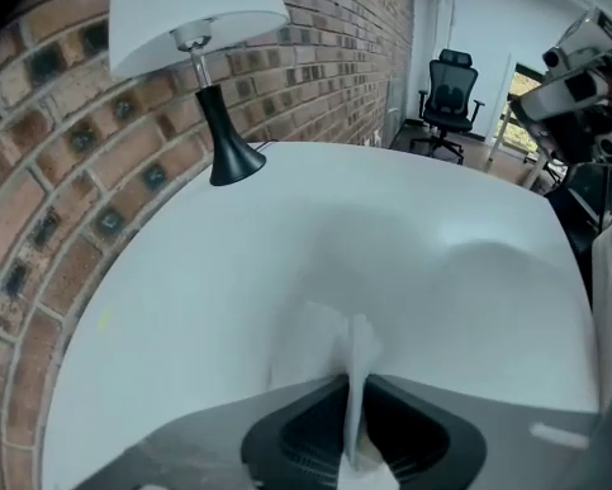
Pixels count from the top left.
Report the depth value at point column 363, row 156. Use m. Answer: 0.281 metres
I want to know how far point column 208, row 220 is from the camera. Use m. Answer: 0.242 metres
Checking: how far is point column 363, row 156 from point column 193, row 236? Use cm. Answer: 25.7 centimetres
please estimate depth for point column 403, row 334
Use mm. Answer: 106 millimetres
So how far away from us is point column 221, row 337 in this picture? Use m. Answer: 0.135 metres
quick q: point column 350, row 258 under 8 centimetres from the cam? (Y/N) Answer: N
